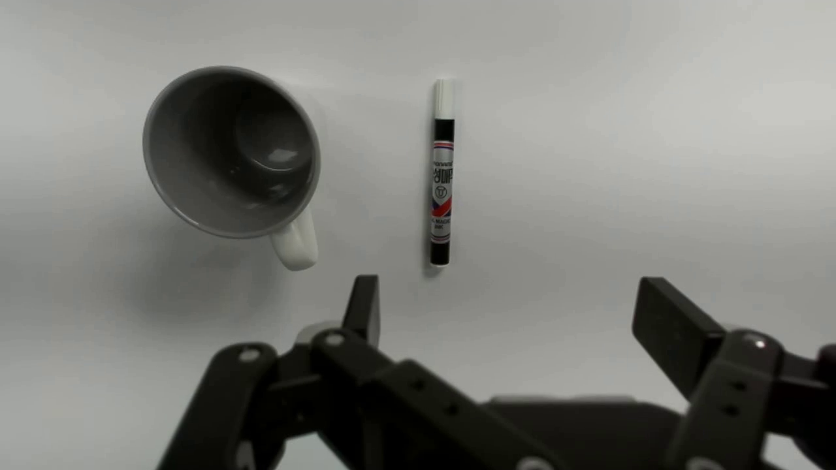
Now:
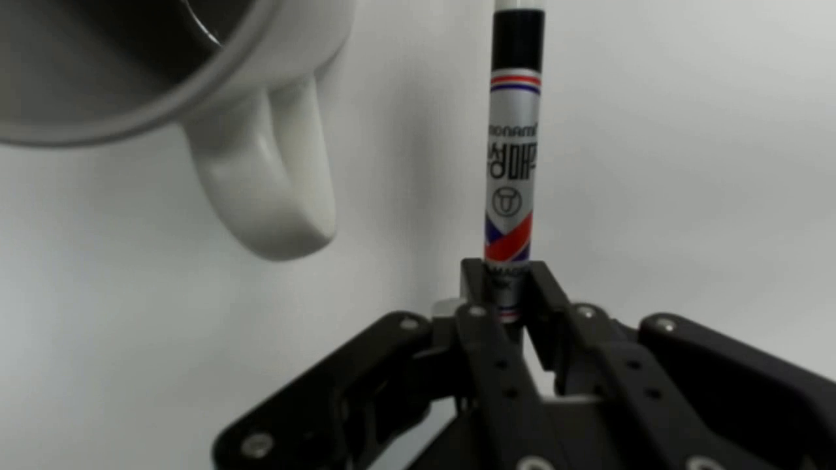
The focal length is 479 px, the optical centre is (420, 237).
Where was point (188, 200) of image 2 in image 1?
hidden
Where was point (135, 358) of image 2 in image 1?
[190, 322]
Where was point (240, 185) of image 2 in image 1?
[284, 244]
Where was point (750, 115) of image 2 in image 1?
[526, 199]
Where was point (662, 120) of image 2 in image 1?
[482, 200]
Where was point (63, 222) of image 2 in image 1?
[158, 245]
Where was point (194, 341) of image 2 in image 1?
[226, 313]
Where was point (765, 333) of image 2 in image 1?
[546, 313]
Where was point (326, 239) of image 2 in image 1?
[314, 262]
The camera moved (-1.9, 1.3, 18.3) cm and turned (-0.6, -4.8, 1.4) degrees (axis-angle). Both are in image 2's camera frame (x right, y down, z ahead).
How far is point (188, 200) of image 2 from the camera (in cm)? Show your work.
In image 1: hidden, so can't triangulate
Depth by eye ≈ 20.5 cm
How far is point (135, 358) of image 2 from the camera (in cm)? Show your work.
In image 1: (190, 322)
Lens distortion: small
Without the rotation = (190, 322) rotated by (0.6, 4.8, -1.4) degrees = (240, 319)
Shift in x = 240 - 135 = 105 px
Pixels from centre = 240 - 420 = -180 px
Depth = (focal length × move right - pixels from centre × move ahead) / shift = (479 × (-1.9) - (-180) × 18.3) / 105 = (-910.1 - (-3294)) / 105 = 2383.9 / 105 = 22.7 cm
